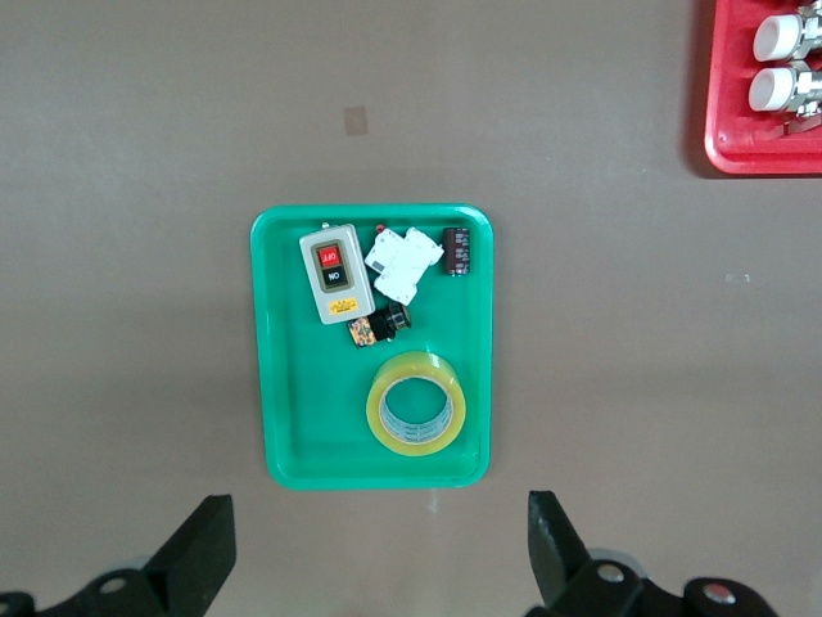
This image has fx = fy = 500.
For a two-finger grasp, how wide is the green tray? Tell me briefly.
Best guess: 26.2 cm.
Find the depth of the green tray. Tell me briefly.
Around 59.5 cm.
